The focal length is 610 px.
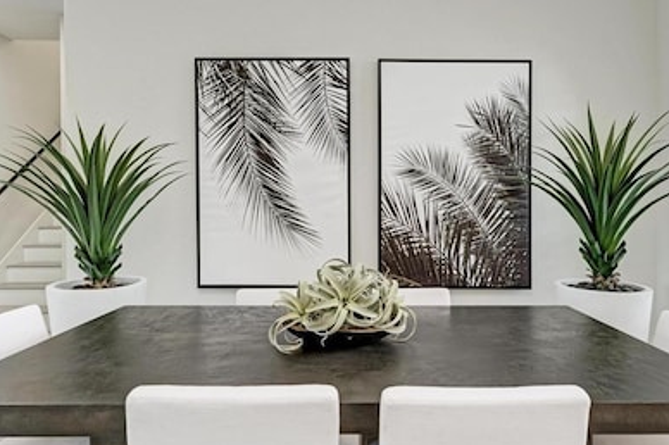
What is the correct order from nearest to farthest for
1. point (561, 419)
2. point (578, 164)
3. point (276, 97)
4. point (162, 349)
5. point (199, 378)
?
1. point (561, 419)
2. point (199, 378)
3. point (162, 349)
4. point (578, 164)
5. point (276, 97)

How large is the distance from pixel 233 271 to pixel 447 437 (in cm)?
263

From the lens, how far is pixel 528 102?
3514mm

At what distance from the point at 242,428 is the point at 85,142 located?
284cm

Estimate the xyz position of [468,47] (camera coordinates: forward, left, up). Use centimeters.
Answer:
(353, -78, 102)

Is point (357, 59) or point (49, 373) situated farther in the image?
point (357, 59)

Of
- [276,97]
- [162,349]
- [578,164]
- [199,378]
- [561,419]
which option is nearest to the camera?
[561,419]

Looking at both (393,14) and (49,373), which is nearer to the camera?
(49,373)

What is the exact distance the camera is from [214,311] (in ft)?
7.40

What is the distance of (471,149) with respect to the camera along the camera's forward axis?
11.6 ft

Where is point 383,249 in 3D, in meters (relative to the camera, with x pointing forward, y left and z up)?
(3.58, -0.29, -0.15)

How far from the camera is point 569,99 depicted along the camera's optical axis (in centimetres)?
355

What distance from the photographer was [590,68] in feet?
11.6

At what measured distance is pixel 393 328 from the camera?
1.71 metres

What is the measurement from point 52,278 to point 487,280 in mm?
3856

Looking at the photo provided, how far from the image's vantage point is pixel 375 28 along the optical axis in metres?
3.54

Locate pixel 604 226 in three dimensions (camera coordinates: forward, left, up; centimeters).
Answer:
(296, -132, -2)

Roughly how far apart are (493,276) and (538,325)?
1615 millimetres

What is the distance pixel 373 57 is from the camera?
355cm

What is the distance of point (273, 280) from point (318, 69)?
1245 millimetres

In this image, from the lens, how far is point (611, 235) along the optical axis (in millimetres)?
2942

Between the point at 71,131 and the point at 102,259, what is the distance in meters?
1.00

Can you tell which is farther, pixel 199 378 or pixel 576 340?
pixel 576 340
